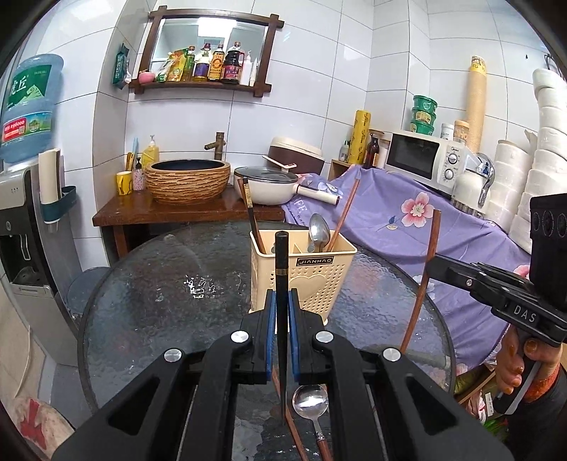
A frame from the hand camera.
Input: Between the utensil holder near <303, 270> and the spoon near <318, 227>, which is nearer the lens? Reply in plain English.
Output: Out of the spoon near <318, 227> and the utensil holder near <303, 270>, closest to the camera is the utensil holder.
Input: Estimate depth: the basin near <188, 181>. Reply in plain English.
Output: The basin near <188, 181> is at a depth of 725 mm.
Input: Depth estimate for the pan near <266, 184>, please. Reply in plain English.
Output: In camera coordinates, the pan near <266, 184> has a depth of 830 mm.
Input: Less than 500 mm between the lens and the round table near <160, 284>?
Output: Yes.
